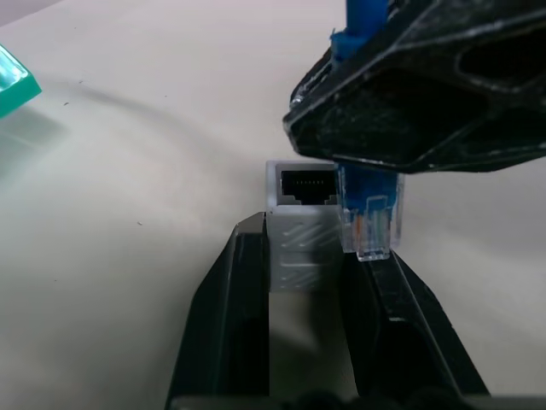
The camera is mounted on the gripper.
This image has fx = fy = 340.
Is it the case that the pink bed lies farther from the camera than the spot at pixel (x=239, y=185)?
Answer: There isn't a pink bed in this view.
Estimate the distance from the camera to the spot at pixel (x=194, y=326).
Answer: approximately 6.2 cm
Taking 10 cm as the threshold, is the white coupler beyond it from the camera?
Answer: no
